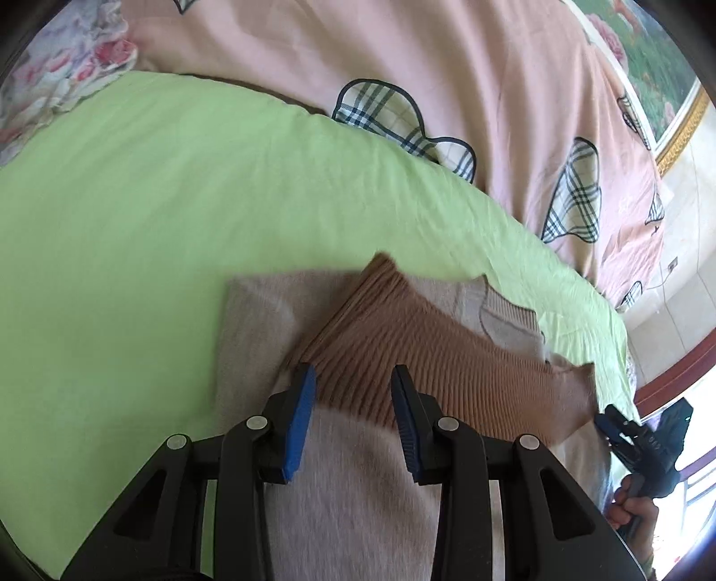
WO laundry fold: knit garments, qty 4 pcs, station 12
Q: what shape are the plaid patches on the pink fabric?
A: Heart shaped
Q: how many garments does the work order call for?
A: 4 pcs
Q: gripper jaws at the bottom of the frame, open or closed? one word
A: Open
Q: Could you estimate how far the green sheet at pixel (156, 201) is from the camera?
A: About 12.6cm.
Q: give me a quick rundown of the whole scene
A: A taupe and brown knit garment lies on a light green sheet, with pink fabric with plaid patches behind it. Black gripper fingers reach in from the bottom, and a hand holds another black device at the right edge. Part of a gold-framed picture and a pale wall show at the upper right.
